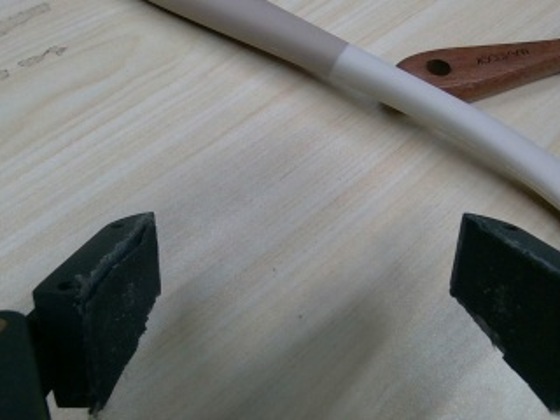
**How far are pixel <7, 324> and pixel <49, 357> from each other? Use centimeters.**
0.9cm

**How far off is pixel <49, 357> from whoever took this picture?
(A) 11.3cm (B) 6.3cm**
B

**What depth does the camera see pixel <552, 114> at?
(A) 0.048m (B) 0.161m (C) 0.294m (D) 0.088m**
B

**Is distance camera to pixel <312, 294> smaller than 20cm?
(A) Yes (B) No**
A

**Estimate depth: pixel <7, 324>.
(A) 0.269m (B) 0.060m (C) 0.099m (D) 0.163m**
B

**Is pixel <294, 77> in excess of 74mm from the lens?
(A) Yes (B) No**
A

